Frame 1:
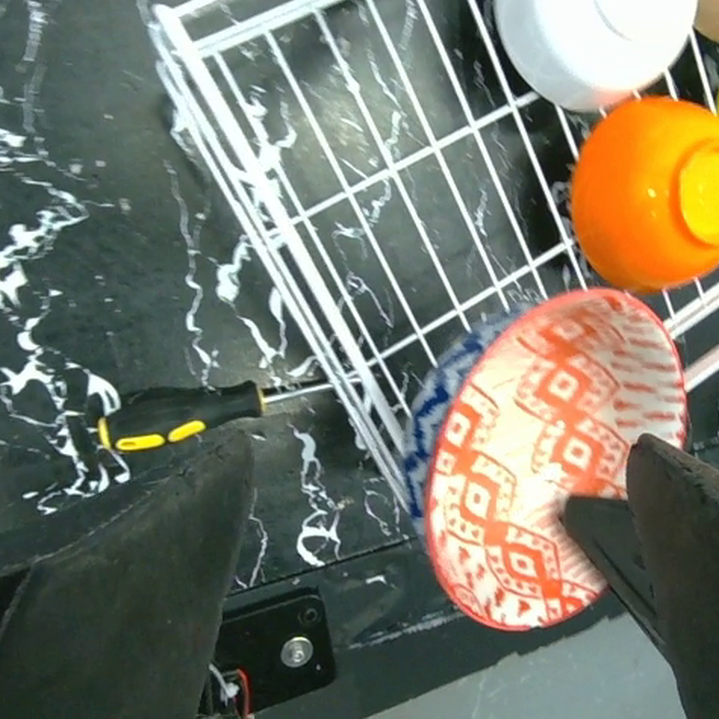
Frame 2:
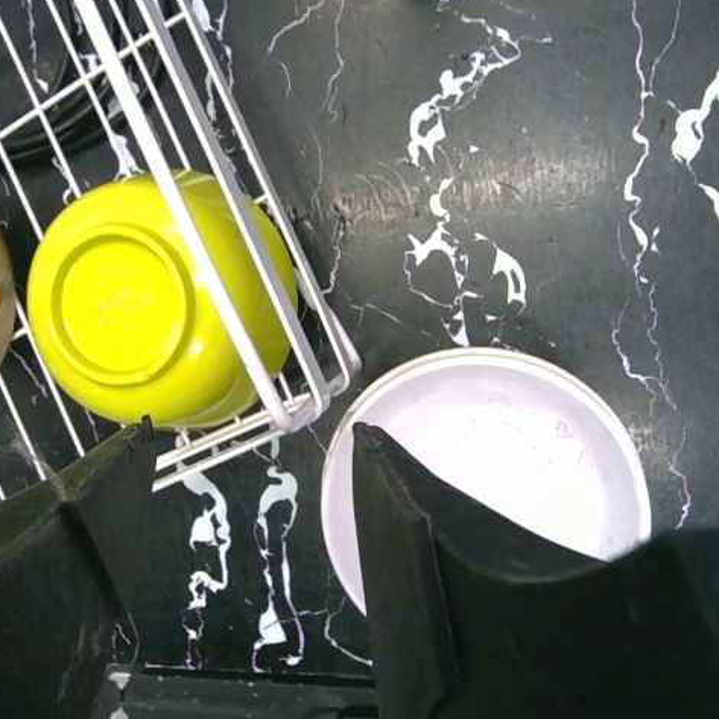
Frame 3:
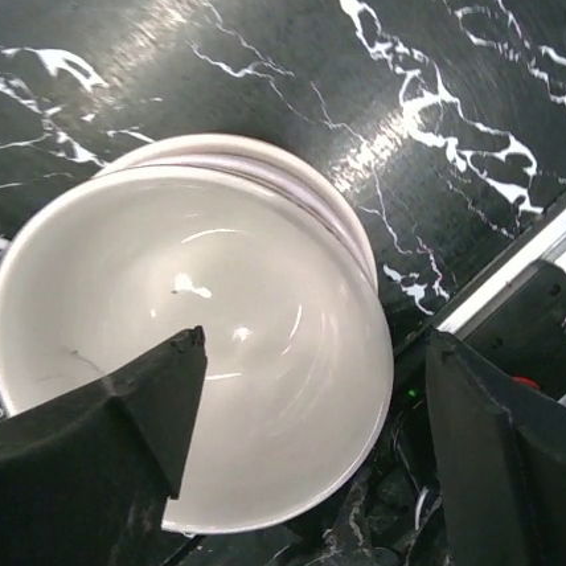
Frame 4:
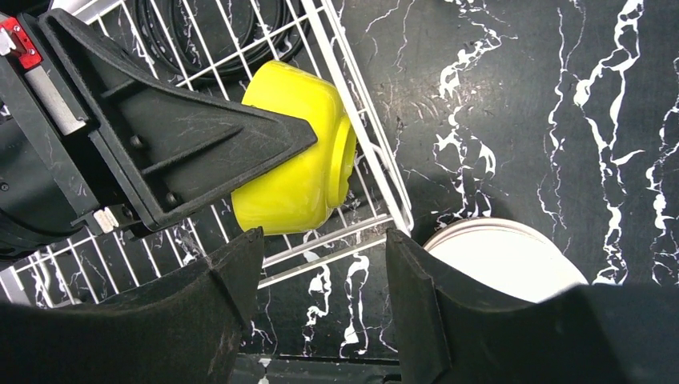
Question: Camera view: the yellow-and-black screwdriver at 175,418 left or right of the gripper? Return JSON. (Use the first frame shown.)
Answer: {"answer": "left"}

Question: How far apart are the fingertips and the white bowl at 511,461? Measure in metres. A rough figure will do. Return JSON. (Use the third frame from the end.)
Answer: {"answer_m": 0.15}

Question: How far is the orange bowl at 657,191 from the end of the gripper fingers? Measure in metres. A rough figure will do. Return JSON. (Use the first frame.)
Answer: {"answer_m": 0.26}

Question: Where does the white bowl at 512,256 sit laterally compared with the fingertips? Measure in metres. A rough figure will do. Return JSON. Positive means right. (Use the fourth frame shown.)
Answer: {"right_m": 0.11}

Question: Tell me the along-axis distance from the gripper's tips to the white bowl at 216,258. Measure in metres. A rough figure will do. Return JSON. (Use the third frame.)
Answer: {"answer_m": 0.06}

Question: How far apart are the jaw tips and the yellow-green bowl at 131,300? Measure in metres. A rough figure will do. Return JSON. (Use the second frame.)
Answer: {"answer_m": 0.11}

